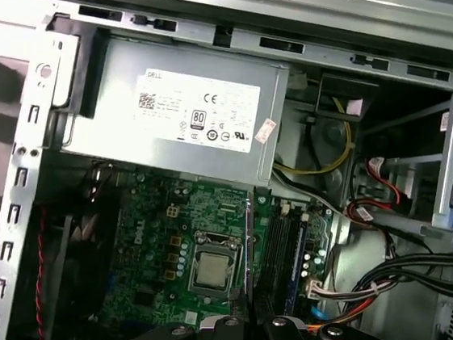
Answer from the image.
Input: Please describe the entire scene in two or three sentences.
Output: The photograph shows the interior of an open desktop computer case, viewed from above. A grey Dell power supply with a white label occupies the upper part of the case, and a green motherboard with an exposed processor and memory slots lies below it. Bundles of black, red, yellow and white cables run along the right side, and part of a dark gripper is visible at the bottom edge.
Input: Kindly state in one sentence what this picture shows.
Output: The picture shows the inside of an open desktop computer, including its power supply, motherboard and cabling.
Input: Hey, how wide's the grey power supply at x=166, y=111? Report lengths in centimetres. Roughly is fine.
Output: 8 centimetres
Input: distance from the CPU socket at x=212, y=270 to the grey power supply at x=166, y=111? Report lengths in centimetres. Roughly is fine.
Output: 20 centimetres
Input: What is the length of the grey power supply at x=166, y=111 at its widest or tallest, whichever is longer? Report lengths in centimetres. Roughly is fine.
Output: 11 centimetres
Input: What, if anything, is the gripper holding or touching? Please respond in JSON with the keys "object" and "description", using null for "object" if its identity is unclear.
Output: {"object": null, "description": "A thin, dark, upright strip extends from the gripper at the bottom edge over the motherboard; it is unclear whether it is a held object or part of the gripper."}
